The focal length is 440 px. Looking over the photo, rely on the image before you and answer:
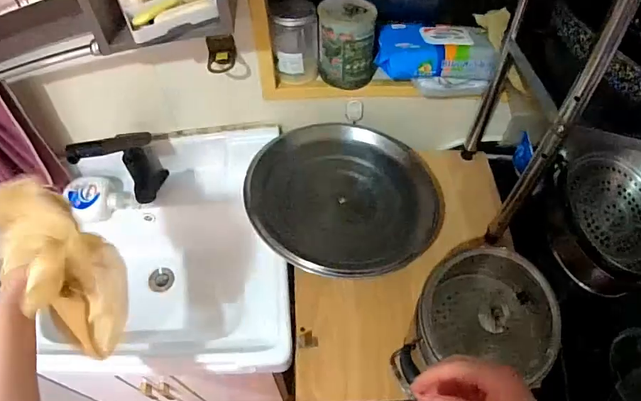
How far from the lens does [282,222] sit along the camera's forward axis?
721mm

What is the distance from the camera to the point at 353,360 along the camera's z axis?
0.68 metres

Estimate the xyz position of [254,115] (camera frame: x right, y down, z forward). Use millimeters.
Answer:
(-127, -172, 862)

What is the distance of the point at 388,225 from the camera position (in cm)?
72.9

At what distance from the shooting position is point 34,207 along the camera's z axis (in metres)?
0.42

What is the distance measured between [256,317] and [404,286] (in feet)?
0.89

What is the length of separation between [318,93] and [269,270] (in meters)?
0.35

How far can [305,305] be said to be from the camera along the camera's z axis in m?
0.73

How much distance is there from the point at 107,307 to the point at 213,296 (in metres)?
0.52

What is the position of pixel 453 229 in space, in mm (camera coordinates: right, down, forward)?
(269, 49, 854)

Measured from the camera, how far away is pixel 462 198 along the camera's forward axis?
2.914 ft

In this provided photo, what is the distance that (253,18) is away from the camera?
26.43 inches

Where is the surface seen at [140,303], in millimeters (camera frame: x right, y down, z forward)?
(-413, 229, 922)

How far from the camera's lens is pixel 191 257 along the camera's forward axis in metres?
0.98

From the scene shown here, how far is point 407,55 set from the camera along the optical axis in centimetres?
75.3
